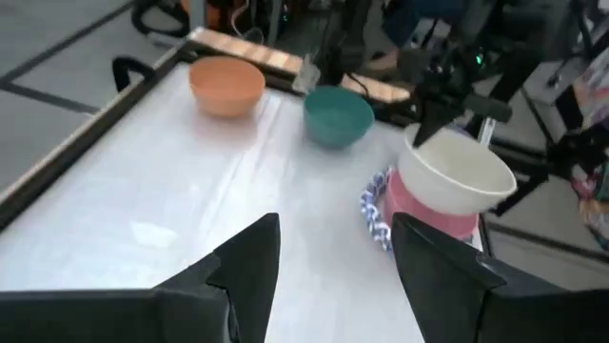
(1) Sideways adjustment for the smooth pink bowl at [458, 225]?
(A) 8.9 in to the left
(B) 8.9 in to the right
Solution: B
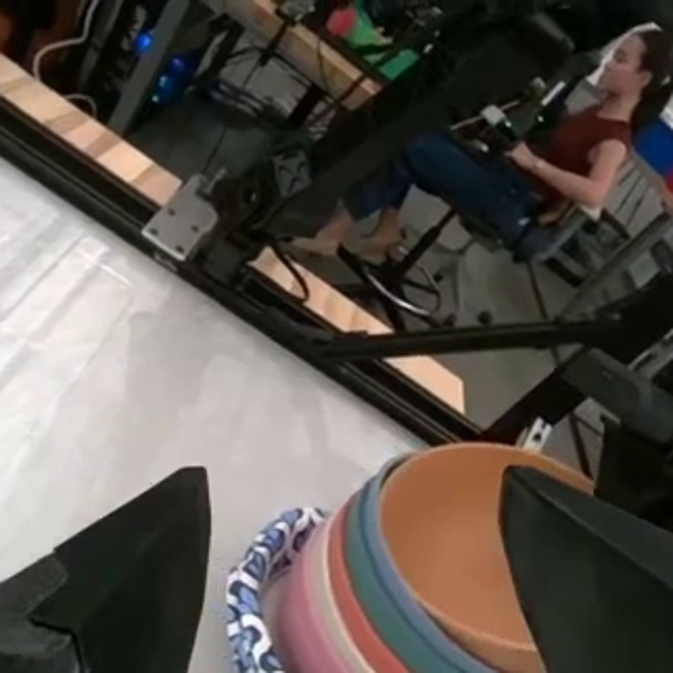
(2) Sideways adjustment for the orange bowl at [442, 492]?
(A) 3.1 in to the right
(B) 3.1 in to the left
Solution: A
